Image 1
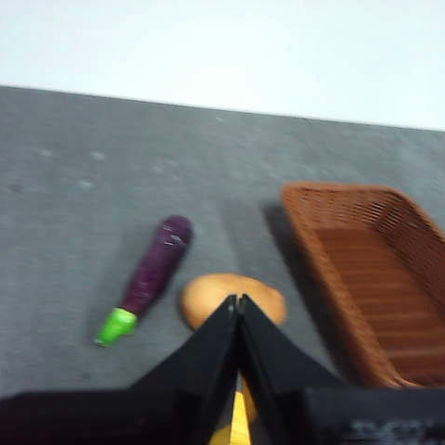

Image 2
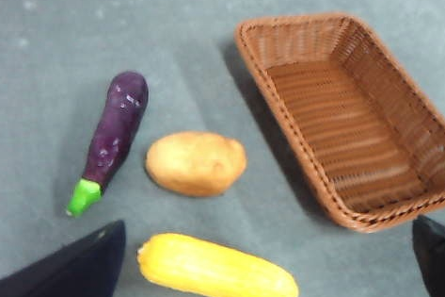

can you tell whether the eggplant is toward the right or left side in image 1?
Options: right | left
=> left
